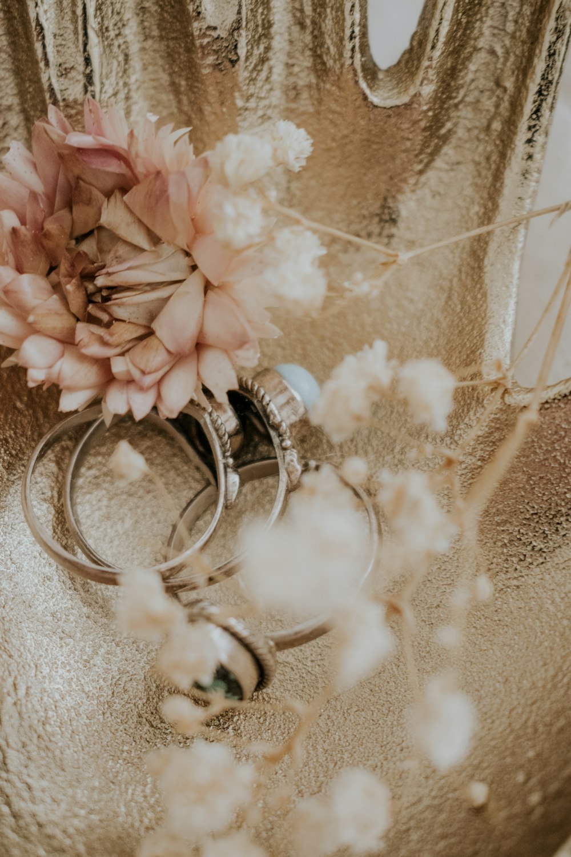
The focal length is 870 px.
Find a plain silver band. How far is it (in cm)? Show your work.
Pixel: (105, 568)
Opposite edges: (23, 491), (213, 532)
Size in the image = sqrt((213 - 23)^2 + (532 - 491)^2) = 194 px
Actual size ≈ 2.1 cm
Distance = focal length * actual size / size in the image = 870 * 2.1 / 194 = 9.4 cm
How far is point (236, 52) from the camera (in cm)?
11.0
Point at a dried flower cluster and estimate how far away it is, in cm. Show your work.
Pixel: (380, 382)
Opposite edges: (317, 401), (455, 382)
Size in the image = sqrt((455 - 317)^2 + (401 - 382)^2) = 139 px
Actual size ≈ 1.3 cm
Distance = focal length * actual size / size in the image = 870 * 1.3 / 139 = 8.1 cm
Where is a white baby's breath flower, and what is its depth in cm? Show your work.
Pixel: (308, 549)
Opposite edges: (274, 606), (346, 486)
Size in the image = sqrt((346 - 274)^2 + (606 - 486)^2) = 140 px
Actual size ≈ 1.2 cm
Distance = focal length * actual size / size in the image = 870 * 1.2 / 140 = 7.5 cm
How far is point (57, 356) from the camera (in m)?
0.09
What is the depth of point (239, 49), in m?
0.11
